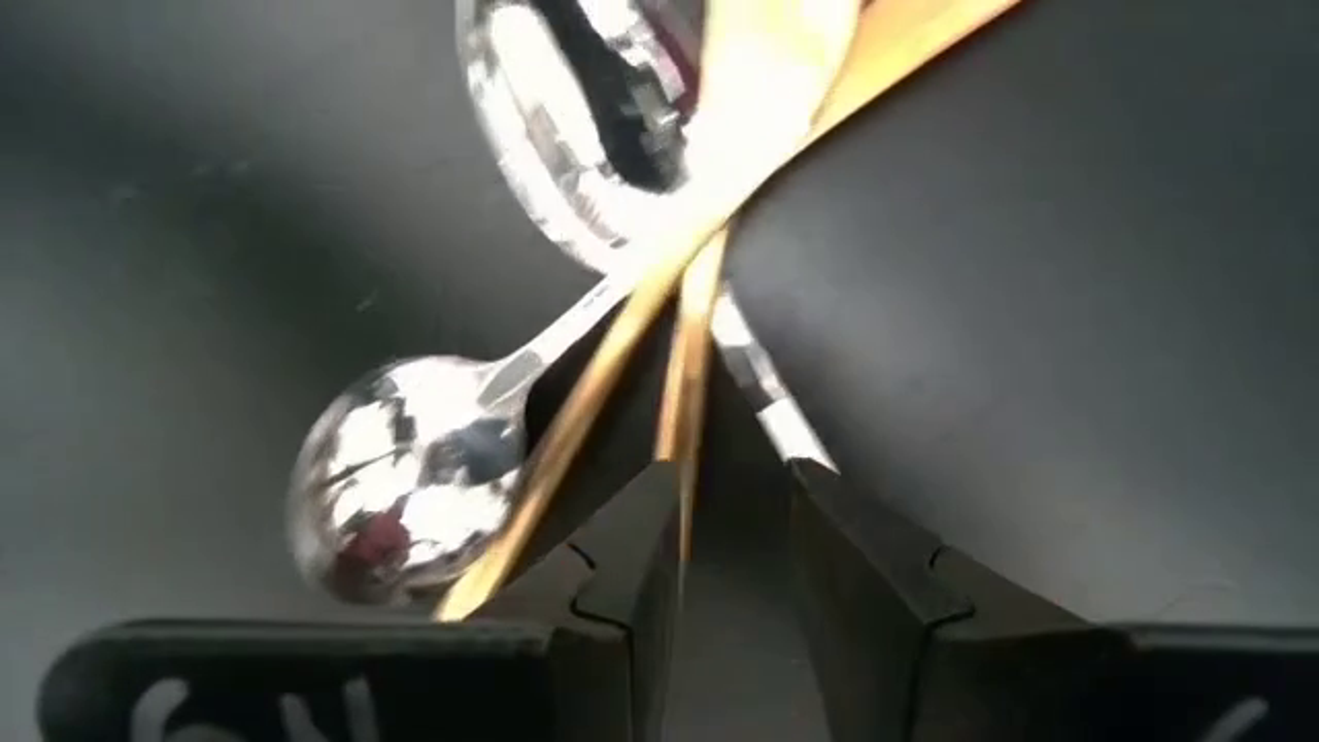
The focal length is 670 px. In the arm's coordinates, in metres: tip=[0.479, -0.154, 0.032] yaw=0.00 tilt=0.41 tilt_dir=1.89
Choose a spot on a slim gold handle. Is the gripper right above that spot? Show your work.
Slim gold handle: at (677, 421)
Where the gripper would land: (736, 470)
Error right in the picture ≈ -0.011 m
Error up in the picture ≈ 0.010 m
Picture right, in the arm's axes = (cos(yaw), sin(yaw)) = (cos(0.00), sin(0.00)) = (1.000, 0.000)
Picture up, in the arm's axes = (-sin(yaw), cos(yaw)) = (0.000, 1.000)
Move = error right × picture right + error up × picture up = -0.011 × (1.000, 0.000) + 0.010 × (0.000, 1.000) = (-0.011, 0.010) m
New position = tip + move = (0.479, -0.154) + (-0.011, 0.010) = (0.468, -0.144) m
Distance to move = √((-0.011)² + 0.010²) = 0.015 m
Lined up (within 0.02 m)? 0.015 < 0.02, so yes
